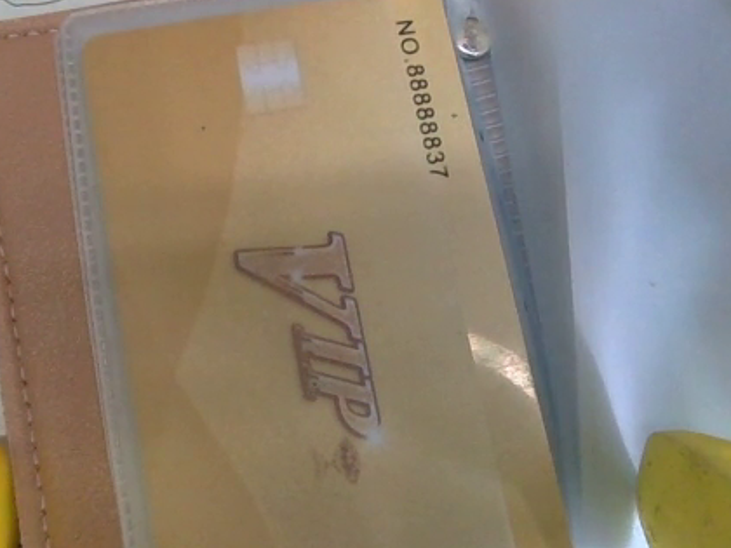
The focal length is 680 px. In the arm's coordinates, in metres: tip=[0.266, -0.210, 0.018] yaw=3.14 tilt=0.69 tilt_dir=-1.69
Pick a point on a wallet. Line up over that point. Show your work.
Wallet: at (317, 268)
Spot straight below the gripper: (323, 473)
Gap right in the picture ≈ -0.001 m
Gap up in the picture ≈ 0.028 m
Picture right, in the arm's axes = (cos(yaw), sin(yaw)) = (cos(3.14), sin(3.14)) = (-1.000, 0.002)
Picture up, in the arm's axes = (-sin(yaw), cos(yaw)) = (-0.002, -1.000)
Move = gap right · picture right + gap up · picture up = -0.001 · (-1.000, 0.002) + 0.028 · (-0.002, -1.000) = (0.001, -0.028) m
Goal = tip + move = (0.266, -0.210) + (0.001, -0.028) = (0.267, -0.238) m
Distance to move = √(0.001² + (-0.028)²) = 0.028 m
Lined up already (within 0.02 m)? 0.028 ≥ 0.02, so no
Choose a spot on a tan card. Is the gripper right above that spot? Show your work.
Tan card: at (326, 364)
Spot straight below the gripper: (323, 473)
Gap right in the picture ≈ 0.000 m
Gap up in the picture ≈ 0.015 m
Picture right, in the arm's axes = (cos(yaw), sin(yaw)) = (cos(3.14), sin(3.14)) = (-1.000, 0.002)
Picture up, in the arm's axes = (-sin(yaw), cos(yaw)) = (-0.002, -1.000)
Move = gap right · picture right + gap up · picture up = 0.000 · (-1.000, 0.002) + 0.015 · (-0.002, -1.000) = (0.000, -0.015) m
Goal = tip + move = (0.266, -0.210) + (0.000, -0.015) = (0.266, -0.225) m
Distance to move = √(0.000² + (-0.015)²) = 0.015 m
Lined up (within 0.02 m)? 0.015 < 0.02, so yes
